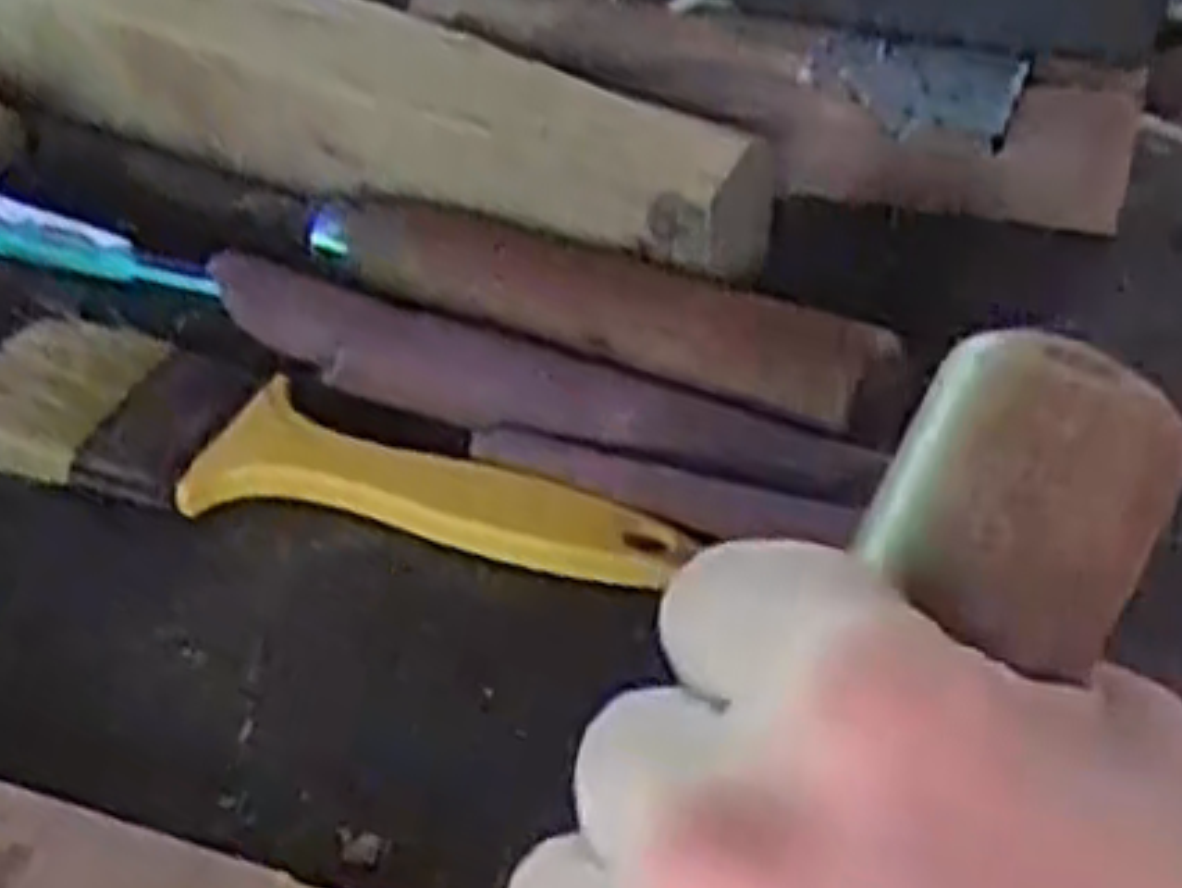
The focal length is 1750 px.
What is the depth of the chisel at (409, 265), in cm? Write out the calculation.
Endpoints: (29, 152), (906, 395)
True size ≈ 21.3 cm
Size in the image = √((906 - 29)² + (395 - 152)²) = 910 px
Depth = focal length × true size / size in the image = 1750 × 21.3 / 910 = 41.0 cm
